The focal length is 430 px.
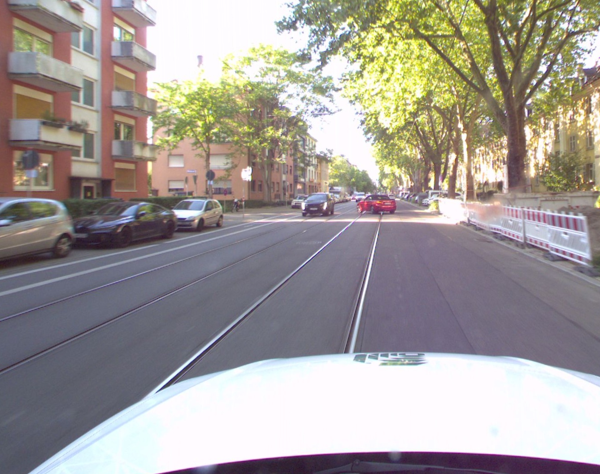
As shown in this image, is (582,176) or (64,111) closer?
(64,111)

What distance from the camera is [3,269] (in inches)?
443

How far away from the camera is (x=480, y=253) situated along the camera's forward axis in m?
10.6

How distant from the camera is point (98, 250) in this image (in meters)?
14.3

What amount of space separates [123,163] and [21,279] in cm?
1933

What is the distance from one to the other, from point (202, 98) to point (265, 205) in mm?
14451

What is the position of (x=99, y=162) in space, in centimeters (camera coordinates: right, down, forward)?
(-1039, -411, 2559)

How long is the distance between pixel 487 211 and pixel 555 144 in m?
32.7

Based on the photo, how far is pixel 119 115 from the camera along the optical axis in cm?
2706

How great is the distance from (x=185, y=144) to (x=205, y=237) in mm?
36306

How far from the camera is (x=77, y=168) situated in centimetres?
2427

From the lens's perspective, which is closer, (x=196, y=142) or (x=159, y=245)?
(x=159, y=245)

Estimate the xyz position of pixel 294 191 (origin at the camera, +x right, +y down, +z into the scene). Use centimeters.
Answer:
(-34, -775, 7409)

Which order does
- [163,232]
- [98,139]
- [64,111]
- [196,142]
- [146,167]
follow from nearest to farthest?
1. [163,232]
2. [64,111]
3. [98,139]
4. [146,167]
5. [196,142]

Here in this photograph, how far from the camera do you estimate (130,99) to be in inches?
1019

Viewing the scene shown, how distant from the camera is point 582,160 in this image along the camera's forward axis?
114 ft

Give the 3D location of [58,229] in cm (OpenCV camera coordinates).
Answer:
(-614, -29, 1295)

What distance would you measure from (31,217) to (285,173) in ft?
184

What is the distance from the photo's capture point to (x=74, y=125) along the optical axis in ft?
69.7

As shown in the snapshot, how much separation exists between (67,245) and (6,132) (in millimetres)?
9564

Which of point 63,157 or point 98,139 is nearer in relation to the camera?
point 63,157

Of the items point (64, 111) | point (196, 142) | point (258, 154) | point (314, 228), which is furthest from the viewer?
point (258, 154)

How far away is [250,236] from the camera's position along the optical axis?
1656cm
